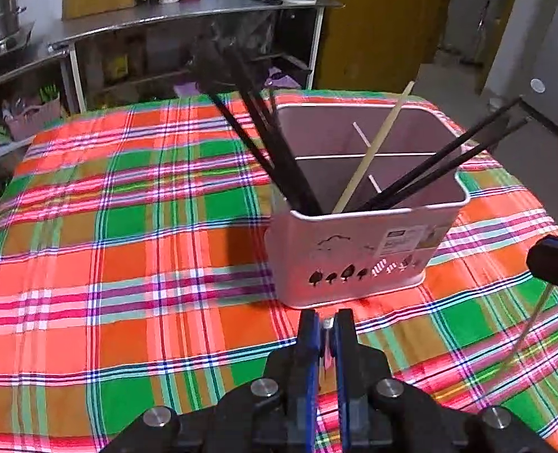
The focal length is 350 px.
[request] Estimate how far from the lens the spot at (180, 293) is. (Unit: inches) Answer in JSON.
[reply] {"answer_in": 11.5}
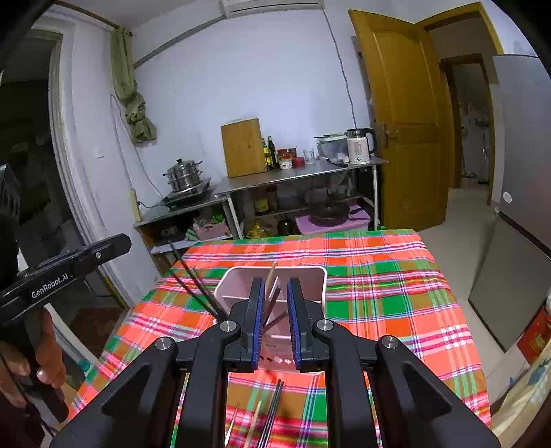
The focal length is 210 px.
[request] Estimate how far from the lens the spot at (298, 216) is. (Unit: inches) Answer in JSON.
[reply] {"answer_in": 66.4}
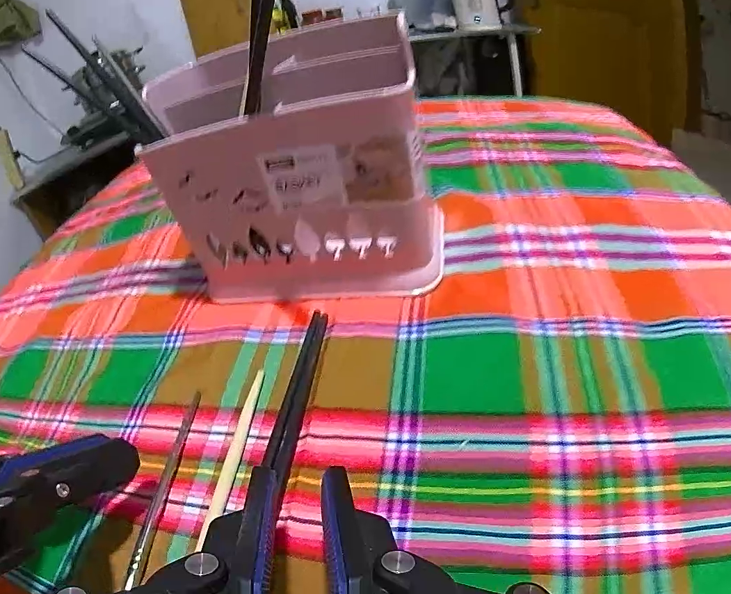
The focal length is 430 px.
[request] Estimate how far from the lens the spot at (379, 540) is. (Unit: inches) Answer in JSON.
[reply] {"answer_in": 3.3}
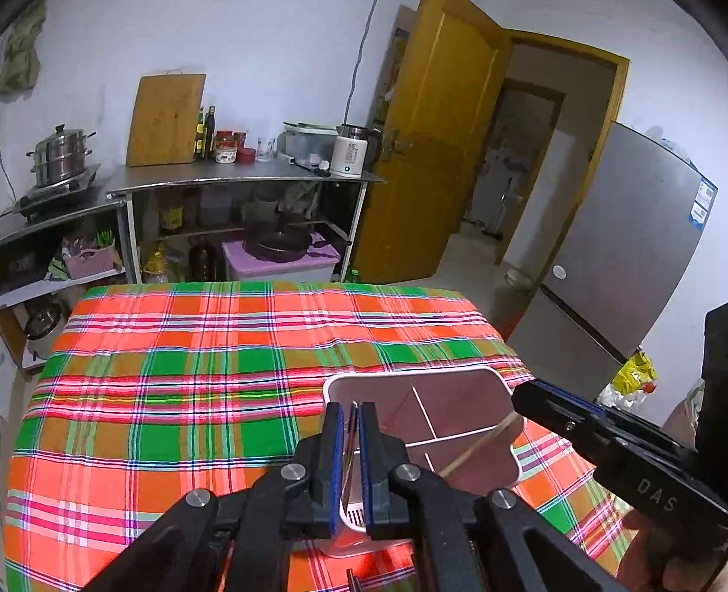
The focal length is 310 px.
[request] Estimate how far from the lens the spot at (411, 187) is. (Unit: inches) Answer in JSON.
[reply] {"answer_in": 65.4}
